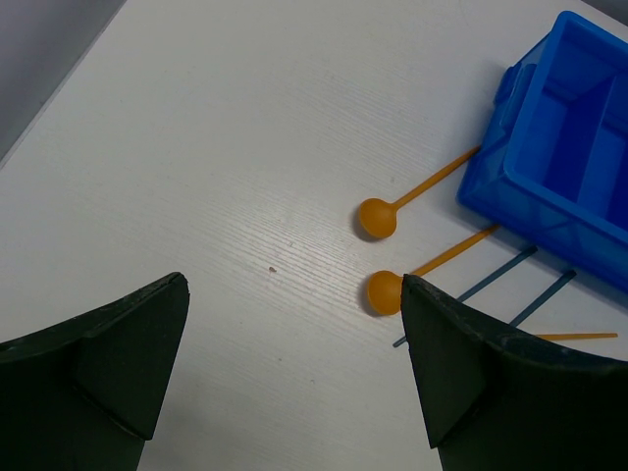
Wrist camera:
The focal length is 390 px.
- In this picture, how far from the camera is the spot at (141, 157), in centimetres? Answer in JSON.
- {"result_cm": 35.6}
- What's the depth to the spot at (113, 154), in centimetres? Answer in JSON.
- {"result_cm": 35.2}
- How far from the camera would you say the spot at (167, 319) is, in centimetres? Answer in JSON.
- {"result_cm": 12.8}
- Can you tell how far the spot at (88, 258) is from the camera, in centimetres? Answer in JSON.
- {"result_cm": 33.1}
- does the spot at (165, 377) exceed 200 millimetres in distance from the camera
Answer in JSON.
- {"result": false}
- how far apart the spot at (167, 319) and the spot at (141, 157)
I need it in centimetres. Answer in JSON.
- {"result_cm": 27.1}
